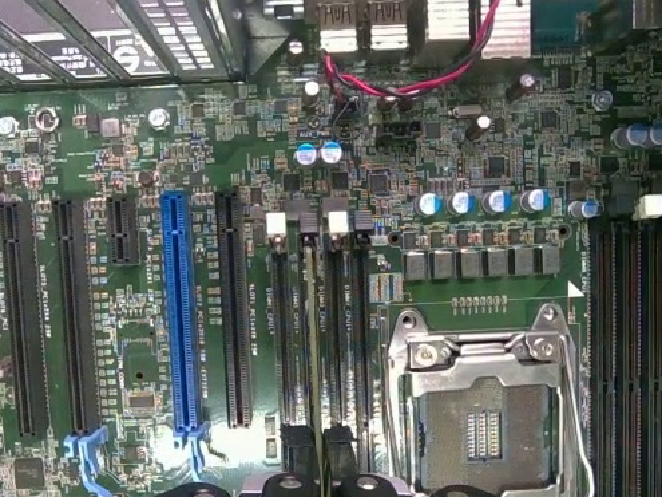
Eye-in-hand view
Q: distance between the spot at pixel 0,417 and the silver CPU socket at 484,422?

0.191 m

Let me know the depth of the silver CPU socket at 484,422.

0.207 m

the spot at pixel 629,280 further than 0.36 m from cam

no

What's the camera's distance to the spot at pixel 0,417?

0.195 m

